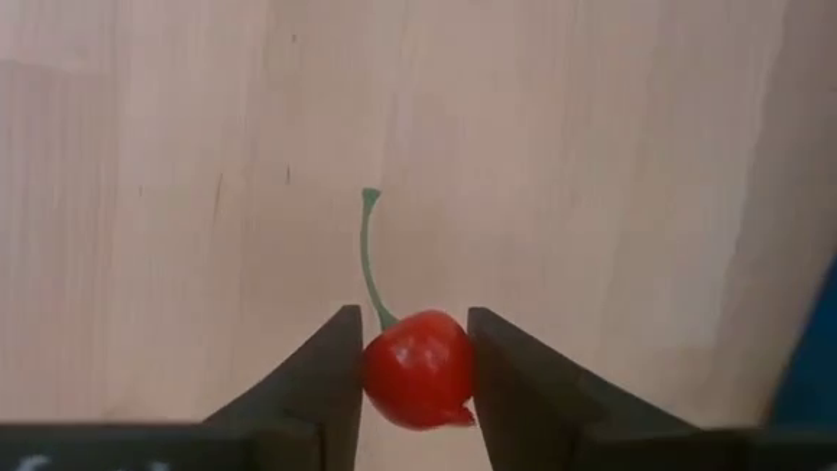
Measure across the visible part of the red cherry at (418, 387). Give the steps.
Actual size ≈ 2.4 cm
Edges: (417, 314), (419, 428)
Size in pixels = √((419 - 417)² + (428 - 314)²) = 114 px
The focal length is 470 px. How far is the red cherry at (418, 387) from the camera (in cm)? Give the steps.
Distance from the camera = focal length × actual size / size in pixels = 470 × 2.4 / 114 = 9.9 cm
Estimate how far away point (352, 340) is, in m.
0.084
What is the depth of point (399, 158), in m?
0.175
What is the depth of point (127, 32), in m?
0.164
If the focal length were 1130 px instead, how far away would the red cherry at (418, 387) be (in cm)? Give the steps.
Distance from the camera = focal length × actual size / size in pixels = 1130 × 2.4 / 114 = 23.8 cm
